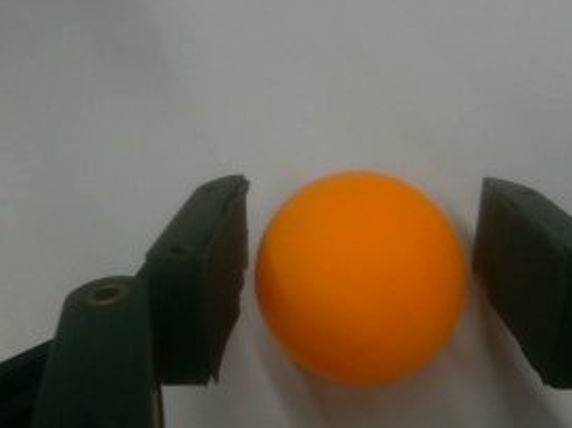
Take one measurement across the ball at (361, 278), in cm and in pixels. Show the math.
Real span: about 3.8 cm
Opposite edges: (361, 172), (361, 383)
Span in the image = 383 - 172 = 211 px
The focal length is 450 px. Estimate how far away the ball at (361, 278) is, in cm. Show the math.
Distance from the camera = focal length * real span / span in the image = 450 * 3.8 / 211 = 8.1 cm
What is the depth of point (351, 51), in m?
0.149
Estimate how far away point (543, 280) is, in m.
0.071
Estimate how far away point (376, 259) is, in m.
0.076
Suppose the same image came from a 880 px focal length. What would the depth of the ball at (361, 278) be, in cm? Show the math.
Distance from the camera = focal length * real span / span in the image = 880 * 3.8 / 211 = 15.8 cm
